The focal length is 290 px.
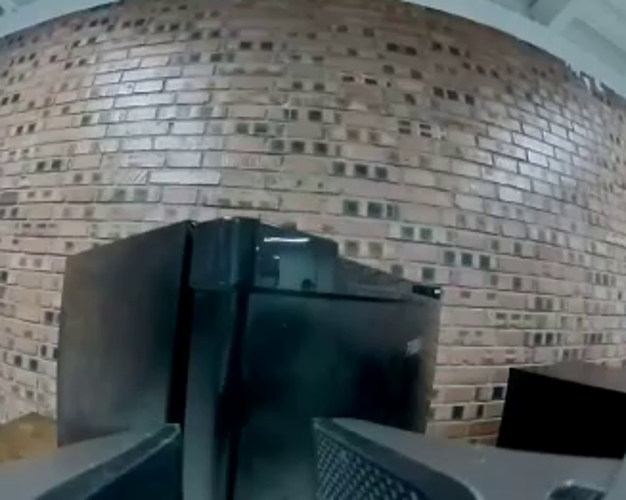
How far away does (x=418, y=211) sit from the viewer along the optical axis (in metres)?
0.93

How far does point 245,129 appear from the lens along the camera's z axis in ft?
2.93

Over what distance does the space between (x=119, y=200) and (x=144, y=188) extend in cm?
9.4

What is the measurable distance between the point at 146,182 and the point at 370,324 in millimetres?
900

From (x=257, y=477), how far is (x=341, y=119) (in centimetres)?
100.3

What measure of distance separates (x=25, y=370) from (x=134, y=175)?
2.665ft

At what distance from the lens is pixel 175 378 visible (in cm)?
10.3

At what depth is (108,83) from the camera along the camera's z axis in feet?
2.79

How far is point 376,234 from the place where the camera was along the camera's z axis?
2.946ft

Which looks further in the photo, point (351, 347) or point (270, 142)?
point (270, 142)

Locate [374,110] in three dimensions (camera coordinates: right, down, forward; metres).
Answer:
(0.221, -0.475, 0.970)

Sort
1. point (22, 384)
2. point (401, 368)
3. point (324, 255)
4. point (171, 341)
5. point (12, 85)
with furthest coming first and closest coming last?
point (12, 85)
point (22, 384)
point (401, 368)
point (324, 255)
point (171, 341)

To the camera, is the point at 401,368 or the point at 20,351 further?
the point at 20,351

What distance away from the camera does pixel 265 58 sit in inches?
37.34

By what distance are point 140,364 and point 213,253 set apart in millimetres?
68

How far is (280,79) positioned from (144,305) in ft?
3.38

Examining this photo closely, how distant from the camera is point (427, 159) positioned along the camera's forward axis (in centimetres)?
97.0

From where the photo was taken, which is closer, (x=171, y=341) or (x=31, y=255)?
(x=171, y=341)

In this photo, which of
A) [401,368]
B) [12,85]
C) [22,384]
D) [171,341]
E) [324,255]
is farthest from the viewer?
[12,85]

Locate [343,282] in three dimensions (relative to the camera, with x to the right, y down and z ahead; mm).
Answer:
(15, 15, 140)

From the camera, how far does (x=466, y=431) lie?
851 millimetres

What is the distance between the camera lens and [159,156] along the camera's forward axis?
83.5 centimetres

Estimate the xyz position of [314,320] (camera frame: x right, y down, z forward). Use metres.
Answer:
(0.001, 0.031, 0.125)
